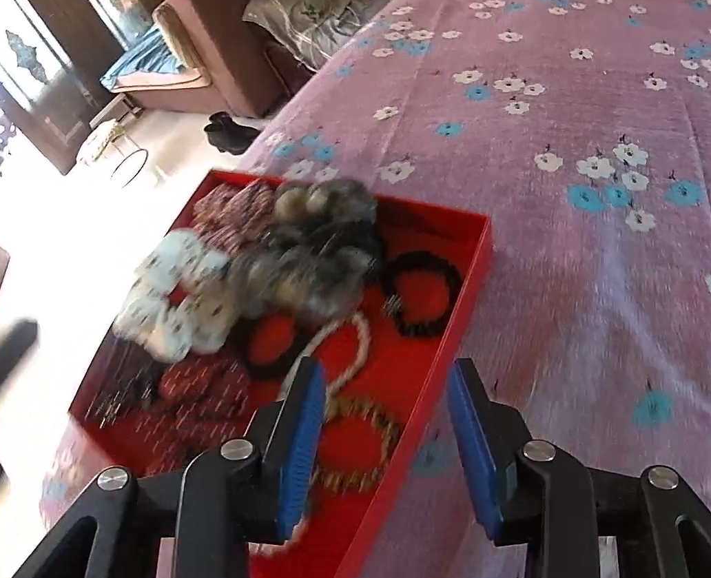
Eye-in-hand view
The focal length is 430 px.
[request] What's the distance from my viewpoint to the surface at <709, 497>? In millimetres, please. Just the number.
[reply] 138
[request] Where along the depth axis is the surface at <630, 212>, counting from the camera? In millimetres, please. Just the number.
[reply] 230
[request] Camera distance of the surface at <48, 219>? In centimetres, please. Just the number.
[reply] 240.9
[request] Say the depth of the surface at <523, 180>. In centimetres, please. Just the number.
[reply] 27.2
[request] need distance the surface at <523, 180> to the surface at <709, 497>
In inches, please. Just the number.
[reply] 9.3
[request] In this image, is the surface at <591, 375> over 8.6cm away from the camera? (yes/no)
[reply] Yes
